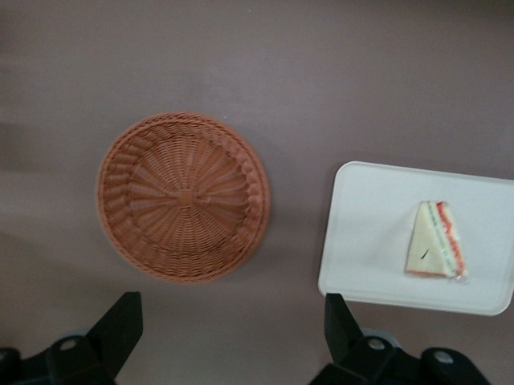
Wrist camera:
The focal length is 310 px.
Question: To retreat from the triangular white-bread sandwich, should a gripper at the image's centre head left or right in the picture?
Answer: left

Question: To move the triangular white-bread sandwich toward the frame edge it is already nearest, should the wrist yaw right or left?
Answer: left

